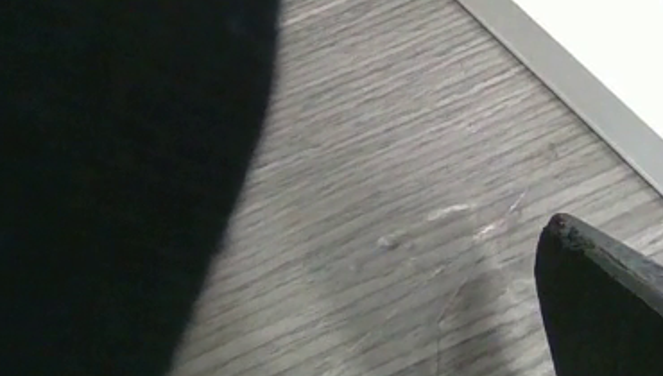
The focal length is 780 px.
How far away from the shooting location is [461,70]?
0.201 metres

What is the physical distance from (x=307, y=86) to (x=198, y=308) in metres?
0.062

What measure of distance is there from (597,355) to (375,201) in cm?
8.0

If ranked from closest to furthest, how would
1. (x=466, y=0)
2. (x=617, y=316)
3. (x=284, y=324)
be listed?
1. (x=617, y=316)
2. (x=284, y=324)
3. (x=466, y=0)

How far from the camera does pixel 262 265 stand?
0.608 ft

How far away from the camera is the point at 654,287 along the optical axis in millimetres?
104

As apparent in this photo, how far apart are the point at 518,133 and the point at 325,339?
7.0 cm

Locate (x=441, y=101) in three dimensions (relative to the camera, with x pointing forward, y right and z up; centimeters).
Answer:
(19.8, 2.8, 2.2)

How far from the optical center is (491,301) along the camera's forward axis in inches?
7.16

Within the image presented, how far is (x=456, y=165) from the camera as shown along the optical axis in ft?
0.632

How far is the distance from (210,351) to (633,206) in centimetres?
10.6

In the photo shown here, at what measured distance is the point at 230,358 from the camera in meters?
0.179

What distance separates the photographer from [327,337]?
180mm

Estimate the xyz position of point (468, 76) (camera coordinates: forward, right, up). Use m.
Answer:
(0.200, 0.036, 0.029)

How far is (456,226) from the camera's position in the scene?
188 mm

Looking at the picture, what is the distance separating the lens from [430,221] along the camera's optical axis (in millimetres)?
188

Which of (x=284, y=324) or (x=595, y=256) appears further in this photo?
(x=284, y=324)

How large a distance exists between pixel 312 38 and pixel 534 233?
0.249 ft

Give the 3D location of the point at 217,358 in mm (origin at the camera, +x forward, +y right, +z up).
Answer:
(179, -26, -39)

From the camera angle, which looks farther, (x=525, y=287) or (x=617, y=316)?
(x=525, y=287)

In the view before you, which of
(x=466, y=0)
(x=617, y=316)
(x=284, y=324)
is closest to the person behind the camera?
(x=617, y=316)

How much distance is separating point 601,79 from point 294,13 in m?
0.081
